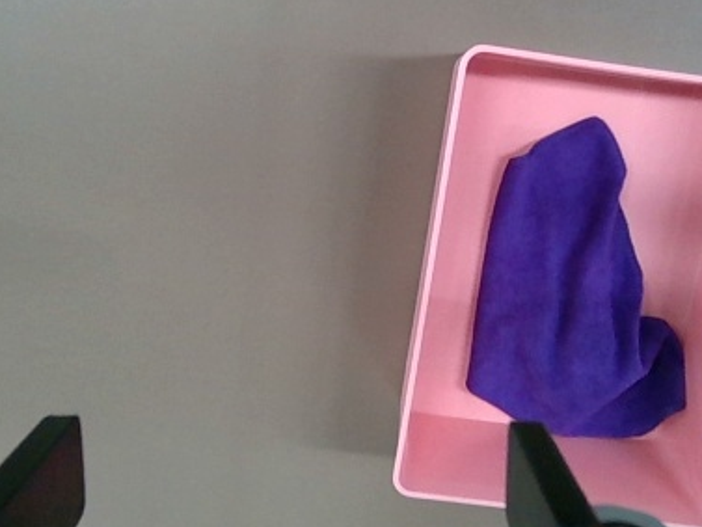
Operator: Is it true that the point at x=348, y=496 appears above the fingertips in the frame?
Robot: no
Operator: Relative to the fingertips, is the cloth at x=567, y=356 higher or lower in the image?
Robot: higher
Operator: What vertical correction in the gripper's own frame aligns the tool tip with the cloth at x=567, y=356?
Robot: down by 12.9 cm
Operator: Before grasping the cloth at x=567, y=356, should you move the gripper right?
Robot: yes
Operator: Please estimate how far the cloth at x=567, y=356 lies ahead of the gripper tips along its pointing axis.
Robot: around 38.7 cm
